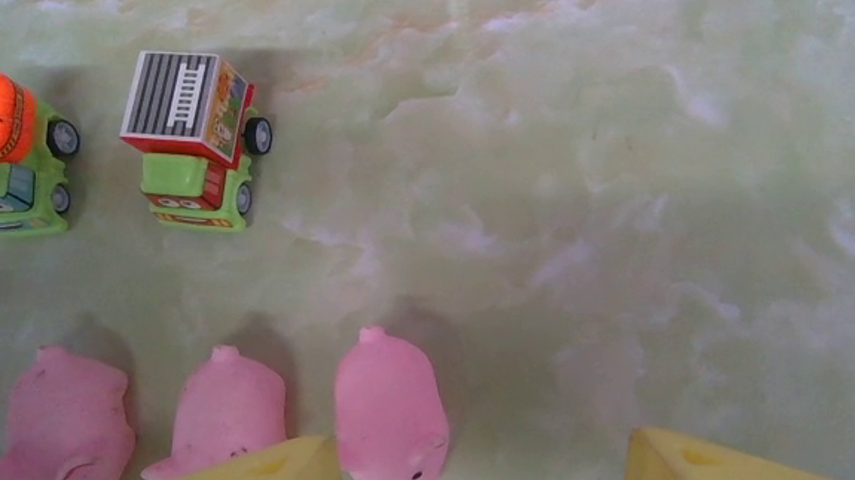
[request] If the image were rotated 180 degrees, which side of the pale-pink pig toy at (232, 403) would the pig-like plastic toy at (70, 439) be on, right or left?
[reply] Right
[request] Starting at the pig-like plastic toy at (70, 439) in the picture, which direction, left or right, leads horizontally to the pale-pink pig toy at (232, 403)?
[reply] Right
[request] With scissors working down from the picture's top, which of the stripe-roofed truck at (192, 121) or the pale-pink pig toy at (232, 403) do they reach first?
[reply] The stripe-roofed truck
